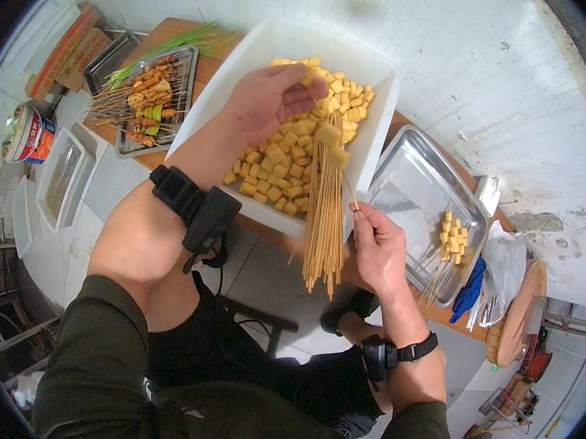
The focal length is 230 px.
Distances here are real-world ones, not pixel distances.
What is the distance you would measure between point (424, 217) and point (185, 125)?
22.05 inches

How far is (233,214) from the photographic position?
23.0cm

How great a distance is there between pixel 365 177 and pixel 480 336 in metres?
0.762

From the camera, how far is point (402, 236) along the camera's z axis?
10.44 inches

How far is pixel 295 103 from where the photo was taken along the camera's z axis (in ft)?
0.867

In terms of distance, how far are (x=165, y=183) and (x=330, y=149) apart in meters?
0.198

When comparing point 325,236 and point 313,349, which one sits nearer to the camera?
point 325,236

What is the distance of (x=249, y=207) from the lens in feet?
1.119

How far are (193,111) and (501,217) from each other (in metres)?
0.927

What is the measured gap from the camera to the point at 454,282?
0.476m

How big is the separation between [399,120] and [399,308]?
19.18 inches

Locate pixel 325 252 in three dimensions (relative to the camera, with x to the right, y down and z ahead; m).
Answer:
(0.047, 0.049, 0.324)

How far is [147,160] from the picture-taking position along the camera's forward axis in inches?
16.64

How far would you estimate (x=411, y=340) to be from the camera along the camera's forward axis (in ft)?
0.804

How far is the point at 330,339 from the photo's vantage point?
29.35 inches

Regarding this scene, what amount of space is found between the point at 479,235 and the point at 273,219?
1.952 ft

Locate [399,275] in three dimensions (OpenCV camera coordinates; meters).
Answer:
(0.137, 0.072, 0.262)

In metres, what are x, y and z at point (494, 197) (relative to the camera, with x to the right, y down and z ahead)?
(0.601, -0.066, 0.468)

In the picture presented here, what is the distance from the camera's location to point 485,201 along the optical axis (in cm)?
46.8
